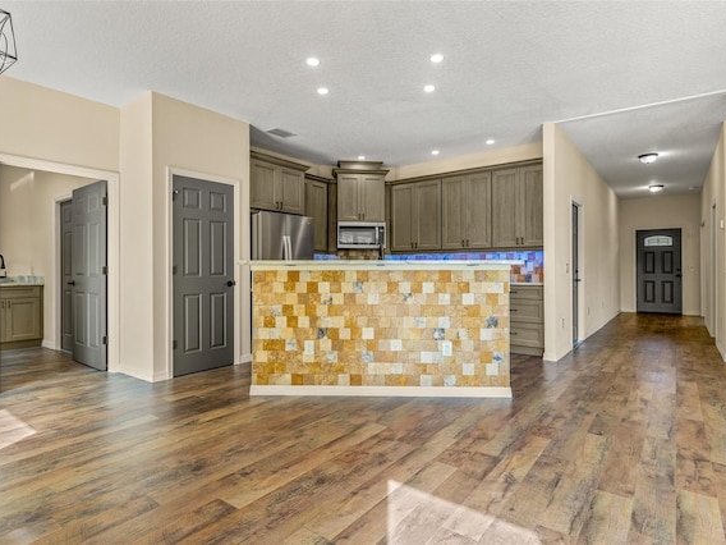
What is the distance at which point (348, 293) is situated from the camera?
3.68 meters

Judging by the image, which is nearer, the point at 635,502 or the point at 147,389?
the point at 635,502

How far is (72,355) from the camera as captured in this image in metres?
5.22

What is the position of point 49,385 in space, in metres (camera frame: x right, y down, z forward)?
(-2.86, 1.03, 3.98)

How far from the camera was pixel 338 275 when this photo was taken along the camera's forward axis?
12.1ft

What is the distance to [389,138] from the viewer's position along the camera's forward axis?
5.66 m

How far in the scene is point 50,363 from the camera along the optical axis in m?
4.92

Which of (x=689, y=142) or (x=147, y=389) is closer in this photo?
(x=147, y=389)

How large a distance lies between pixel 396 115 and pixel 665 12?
2520 mm

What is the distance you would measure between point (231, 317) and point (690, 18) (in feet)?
15.2

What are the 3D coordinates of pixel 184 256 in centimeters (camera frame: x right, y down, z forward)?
(-179, -16, 438)

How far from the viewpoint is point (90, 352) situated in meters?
4.78

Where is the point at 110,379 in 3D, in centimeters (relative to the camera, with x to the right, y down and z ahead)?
(-244, 103, 422)

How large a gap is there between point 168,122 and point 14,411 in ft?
9.05

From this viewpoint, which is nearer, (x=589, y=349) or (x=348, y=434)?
(x=348, y=434)

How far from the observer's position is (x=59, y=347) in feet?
19.1

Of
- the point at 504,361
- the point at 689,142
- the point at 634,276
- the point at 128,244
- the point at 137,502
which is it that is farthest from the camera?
the point at 634,276

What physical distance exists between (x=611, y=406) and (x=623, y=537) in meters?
1.86

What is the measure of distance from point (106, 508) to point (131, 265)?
298cm

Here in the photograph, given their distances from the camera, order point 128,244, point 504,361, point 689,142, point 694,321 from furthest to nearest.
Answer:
1. point 694,321
2. point 689,142
3. point 128,244
4. point 504,361

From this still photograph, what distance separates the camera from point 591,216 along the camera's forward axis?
705 cm

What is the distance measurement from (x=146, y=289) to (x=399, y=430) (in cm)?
282

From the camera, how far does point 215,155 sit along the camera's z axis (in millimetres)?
4659
